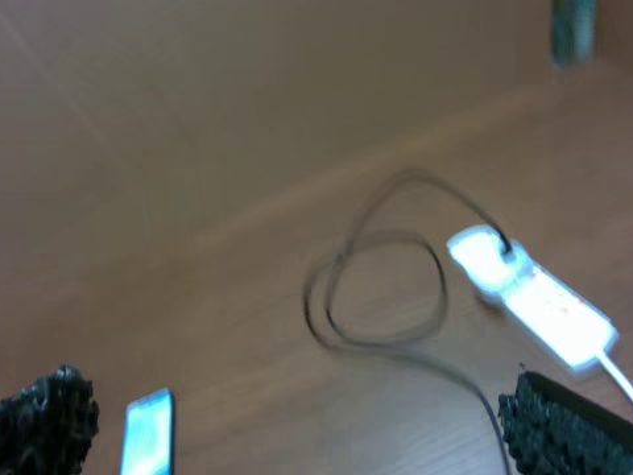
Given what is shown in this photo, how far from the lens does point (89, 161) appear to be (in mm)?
757

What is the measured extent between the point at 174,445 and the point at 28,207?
1.771ft

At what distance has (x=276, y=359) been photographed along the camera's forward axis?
590mm

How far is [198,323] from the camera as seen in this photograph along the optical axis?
0.69m

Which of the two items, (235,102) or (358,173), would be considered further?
(358,173)

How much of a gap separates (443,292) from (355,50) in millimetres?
428

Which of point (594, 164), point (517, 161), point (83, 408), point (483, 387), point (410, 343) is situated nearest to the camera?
point (83, 408)

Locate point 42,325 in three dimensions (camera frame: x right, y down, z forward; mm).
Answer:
(-556, 178, 852)

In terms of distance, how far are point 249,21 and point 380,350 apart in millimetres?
528

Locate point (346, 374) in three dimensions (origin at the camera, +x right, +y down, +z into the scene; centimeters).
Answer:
(3.7, 17.1, 53.7)

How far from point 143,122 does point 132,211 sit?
7.56 inches

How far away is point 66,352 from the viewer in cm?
76.5

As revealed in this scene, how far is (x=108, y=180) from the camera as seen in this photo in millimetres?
785

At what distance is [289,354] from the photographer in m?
0.59

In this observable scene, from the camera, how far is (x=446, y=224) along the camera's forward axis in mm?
644

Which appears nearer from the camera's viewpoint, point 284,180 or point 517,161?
point 517,161

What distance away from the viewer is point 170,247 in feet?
2.85

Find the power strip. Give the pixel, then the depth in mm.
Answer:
[533,293], 493 mm
